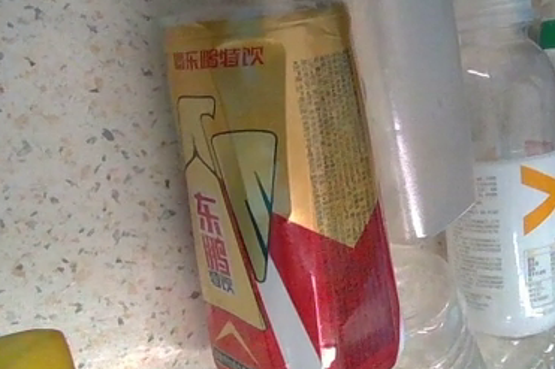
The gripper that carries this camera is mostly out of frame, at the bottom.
1. Is the closest approach of the TCP's axis to the red-gold bottle at (278,227) within 0.03 metres? (Y/N)
N
2. Tell me the distance from the viewpoint to the red-gold bottle at (278,227). Give it in metres.
~0.184 metres
